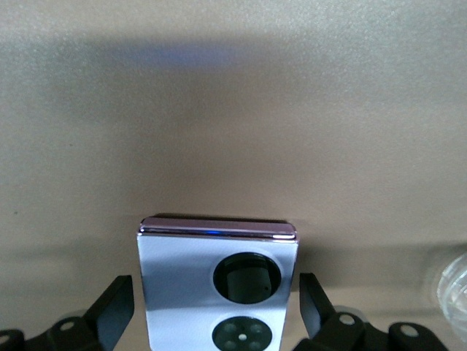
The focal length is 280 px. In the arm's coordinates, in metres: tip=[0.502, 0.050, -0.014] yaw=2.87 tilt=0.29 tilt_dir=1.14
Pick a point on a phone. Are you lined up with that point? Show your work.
Phone: pixel (216, 273)
Where the gripper would land: (216, 279)
Offset right in the picture: about 0.003 m
Offset up in the picture: about 0.027 m
Picture right, in the arm's axes = (cos(yaw), sin(yaw)) = (cos(2.87), sin(2.87)) = (-0.963, 0.268)
Picture up, in the arm's axes = (-sin(yaw), cos(yaw)) = (-0.268, -0.963)
Move = offset right * picture right + offset up * picture up = 0.003 * (-0.963, 0.268) + 0.027 * (-0.268, -0.963) = (-0.010, -0.025) m
Target = tip + move = (0.502, 0.050) + (-0.010, -0.025) = (0.492, 0.025) m
Length of the move = sqrt((-0.010)^2 + (-0.025)^2) = 0.027 m
Lined up (within 0.02 m)? 0.027 >= 0.02, so no
